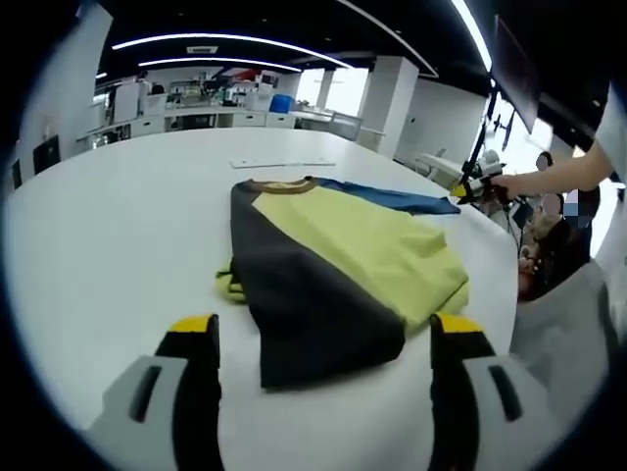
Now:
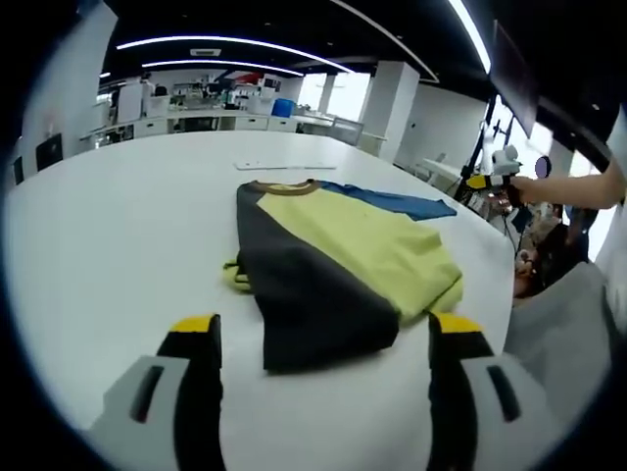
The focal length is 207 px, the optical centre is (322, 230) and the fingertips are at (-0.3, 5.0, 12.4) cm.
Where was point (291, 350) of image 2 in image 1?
[290, 365]
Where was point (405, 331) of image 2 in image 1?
[410, 340]
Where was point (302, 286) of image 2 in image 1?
[299, 295]
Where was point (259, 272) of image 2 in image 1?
[253, 280]
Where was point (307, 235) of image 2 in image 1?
[305, 237]
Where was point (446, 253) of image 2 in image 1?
[451, 255]
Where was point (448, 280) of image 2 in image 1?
[454, 284]
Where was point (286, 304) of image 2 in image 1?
[283, 315]
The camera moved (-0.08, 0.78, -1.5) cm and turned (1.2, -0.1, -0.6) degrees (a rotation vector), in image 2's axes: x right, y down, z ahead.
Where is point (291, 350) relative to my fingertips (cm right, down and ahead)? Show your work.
Match in image 1: (290, 365)
Lens distortion: too large to triangulate
Depth by eye ~ 13.4 cm
Right of the camera ~ -2.3 cm
Down from the camera ~ 8.9 cm
From the fingertips = (right, down, depth) - fingertips = (-2.3, 8.9, 13.4) - (-0.3, 5.0, 12.4) = (-2.0, 3.9, 1.0) cm
Between the fingers? no
